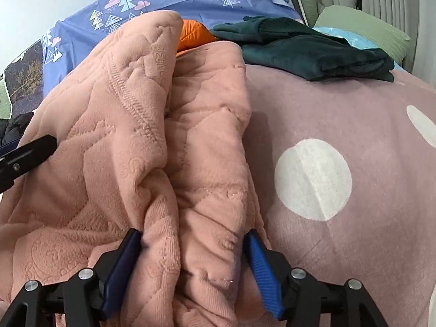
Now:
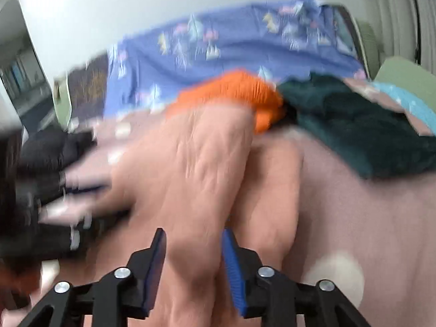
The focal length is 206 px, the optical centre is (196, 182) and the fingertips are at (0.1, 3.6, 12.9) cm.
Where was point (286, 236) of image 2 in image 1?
[239, 109]
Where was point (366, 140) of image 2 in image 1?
[305, 46]
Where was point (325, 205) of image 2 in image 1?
[275, 101]
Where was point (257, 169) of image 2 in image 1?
[193, 63]
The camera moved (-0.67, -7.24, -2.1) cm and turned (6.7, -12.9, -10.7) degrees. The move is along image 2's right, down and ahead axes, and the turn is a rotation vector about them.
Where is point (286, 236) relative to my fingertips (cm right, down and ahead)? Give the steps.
Match in image 1: (239, 109)
Lens distortion: too large to triangulate
Estimated depth: about 14.7 cm
Right of the camera: about 7.1 cm
Down from the camera: about 4.2 cm
From the fingertips = (right, down, depth) - fingertips = (7.1, 4.2, 14.7) - (0.1, 3.6, 12.9) = (7.0, 0.6, 1.8) cm
Would closing now pinch that exact spot? no
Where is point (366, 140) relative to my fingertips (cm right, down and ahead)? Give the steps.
Match in image 1: (305, 46)
Lens distortion: too large to triangulate
Estimated depth: about 21.1 cm
Right of the camera: about 23.9 cm
Down from the camera: about -6.0 cm
From the fingertips = (right, down, depth) - fingertips = (23.9, -6.0, 21.1) - (0.1, 3.6, 12.9) = (23.8, -9.6, 8.2) cm
Would closing now pinch that exact spot? no
